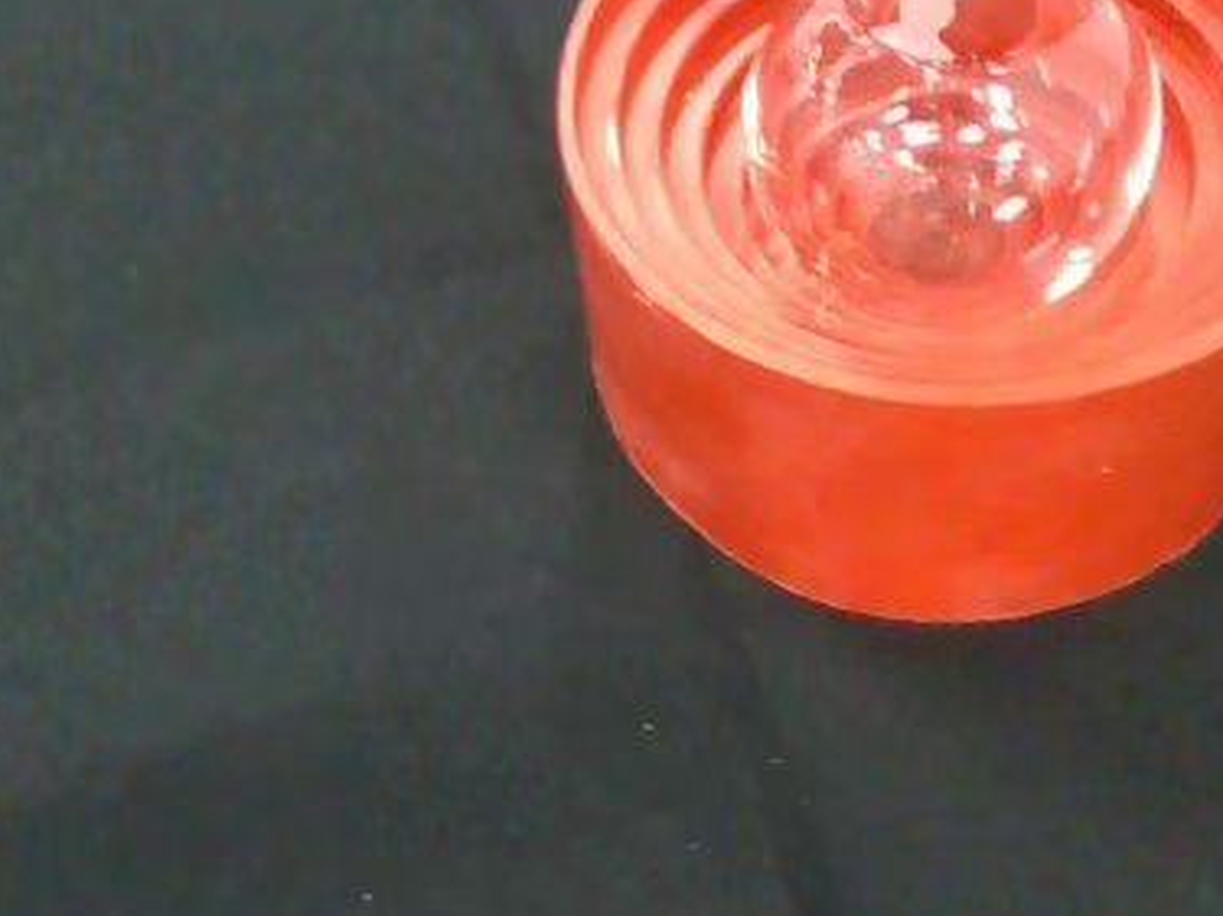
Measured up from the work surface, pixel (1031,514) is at 2.5 centimeters.
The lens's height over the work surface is 22.4 centimeters.
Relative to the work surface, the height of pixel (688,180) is 3.9 centimeters.
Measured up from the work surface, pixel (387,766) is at 0.0 centimeters.
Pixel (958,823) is 0.0 centimeters above the work surface.
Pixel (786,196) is 4.2 centimeters above the work surface.
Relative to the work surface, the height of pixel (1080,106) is 5.1 centimeters.
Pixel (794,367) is 4.8 centimeters above the work surface.
